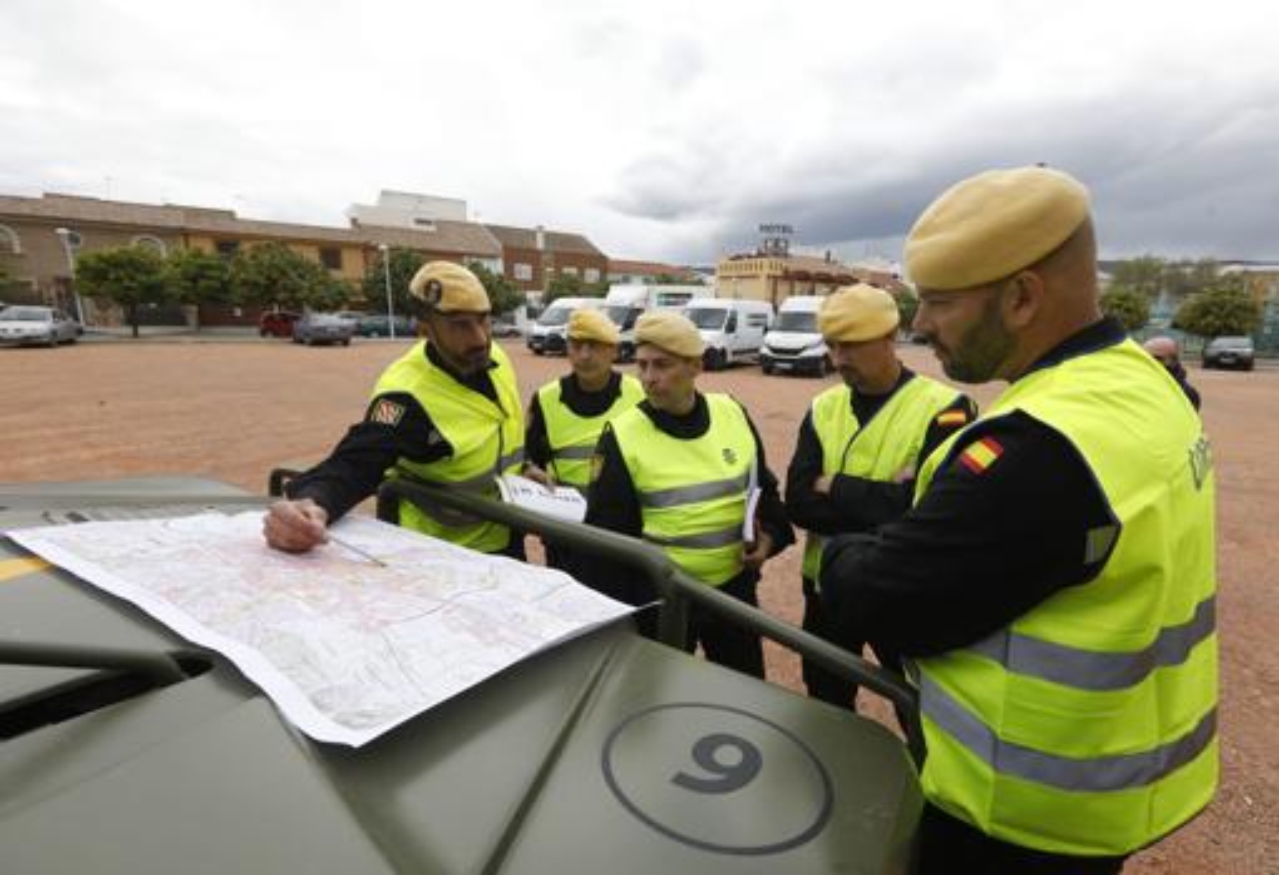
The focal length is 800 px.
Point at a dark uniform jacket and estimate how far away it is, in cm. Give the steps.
Location: (976, 537)
Opposite edges: (851, 638), (1124, 334)
Size in pixels = √((1124 − 851)² + (638 − 334)²) = 409 px
Actual size ≈ 55.2 cm
Depth = focal length × actual size / size in pixels = 800 × 55.2 / 409 = 108.0 cm
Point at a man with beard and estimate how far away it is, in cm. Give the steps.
Location: (1044, 557)
Opposite edges: (1019, 171), (1074, 873)
Size in pixels = √((1074 − 1019)² + (873 − 171)²) = 704 px
Actual size ≈ 98.5 cm
Depth = focal length × actual size / size in pixels = 800 × 98.5 / 704 = 111.9 cm
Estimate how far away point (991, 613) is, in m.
1.09
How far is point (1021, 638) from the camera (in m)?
1.10
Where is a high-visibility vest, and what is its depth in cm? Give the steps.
Location: (1097, 643)
Opposite edges: (1052, 848), (1142, 352)
Size in pixels = √((1142 − 1052)² + (848 − 352)²) = 504 px
Actual size ≈ 70.1 cm
Depth = focal length × actual size / size in pixels = 800 × 70.1 / 504 = 111.3 cm
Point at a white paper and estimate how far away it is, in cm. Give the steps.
Location: (542, 497)
Opposite edges: (497, 485), (585, 510)
Size in pixels = √((585 − 497)² + (510 − 485)²) = 91 px
Actual size ≈ 24.4 cm
Depth = focal length × actual size / size in pixels = 800 × 24.4 / 91 = 214.5 cm
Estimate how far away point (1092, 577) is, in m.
1.07
